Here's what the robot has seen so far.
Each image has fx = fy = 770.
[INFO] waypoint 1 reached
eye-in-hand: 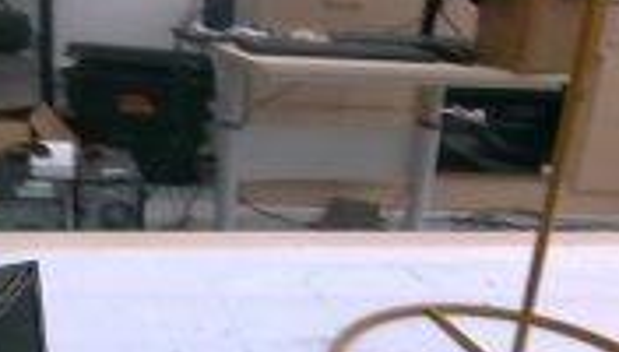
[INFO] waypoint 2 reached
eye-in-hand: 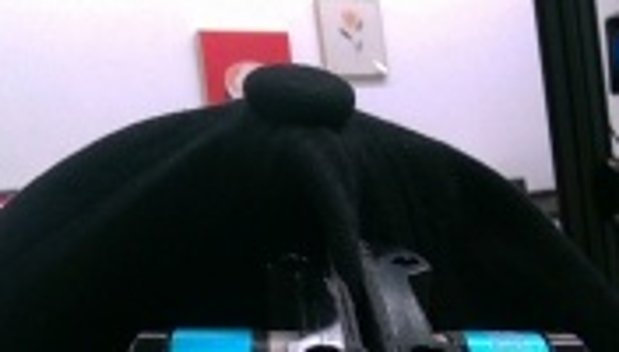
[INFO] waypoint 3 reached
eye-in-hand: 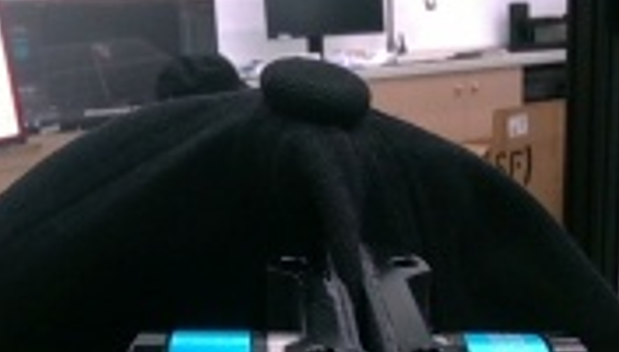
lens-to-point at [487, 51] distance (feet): 13.1
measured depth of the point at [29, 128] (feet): 5.8
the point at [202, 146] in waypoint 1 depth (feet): 9.4
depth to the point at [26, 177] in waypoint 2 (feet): 9.5
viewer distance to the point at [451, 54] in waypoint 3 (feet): 12.0
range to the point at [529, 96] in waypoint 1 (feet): 9.8
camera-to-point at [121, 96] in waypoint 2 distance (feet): 10.3
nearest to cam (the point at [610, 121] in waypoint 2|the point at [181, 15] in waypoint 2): point at [610, 121] in waypoint 2
